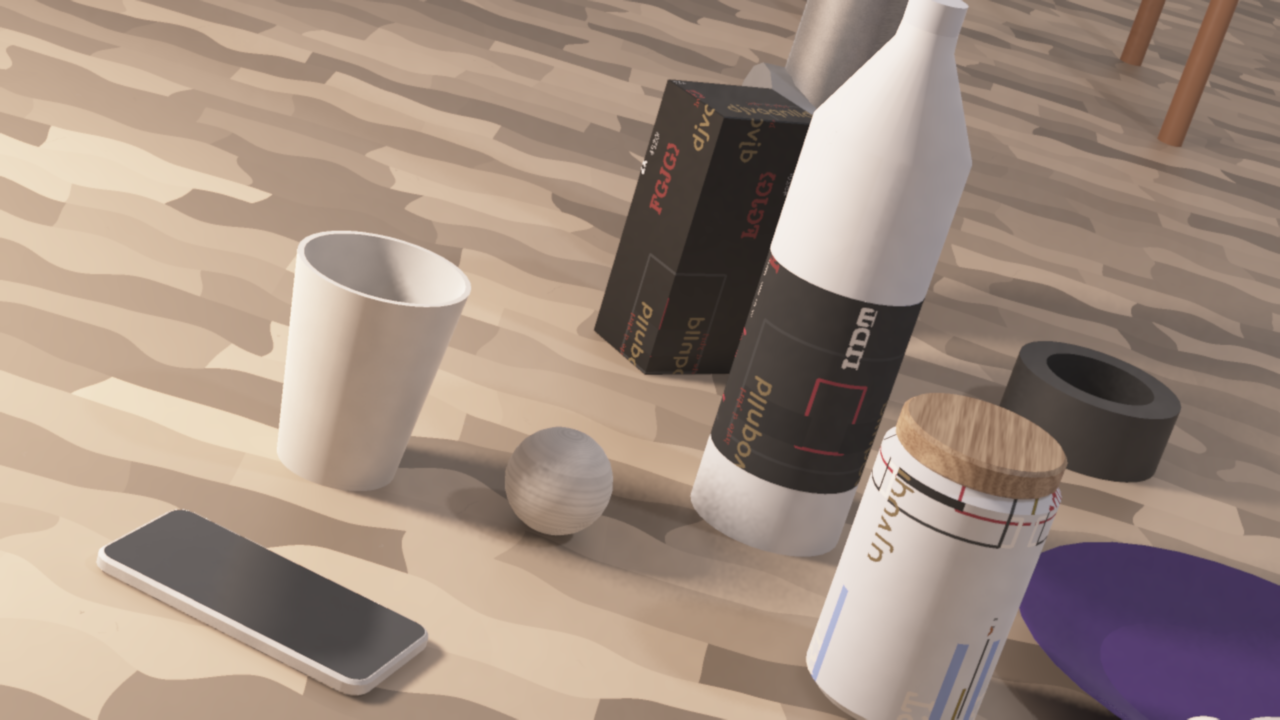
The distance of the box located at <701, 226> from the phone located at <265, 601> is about 18.0 inches.
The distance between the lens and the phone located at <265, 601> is 39.5 inches.
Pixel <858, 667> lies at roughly 41.7 inches from the camera.
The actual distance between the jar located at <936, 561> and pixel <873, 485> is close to 2.0 inches.
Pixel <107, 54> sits 66.1 inches from the camera.
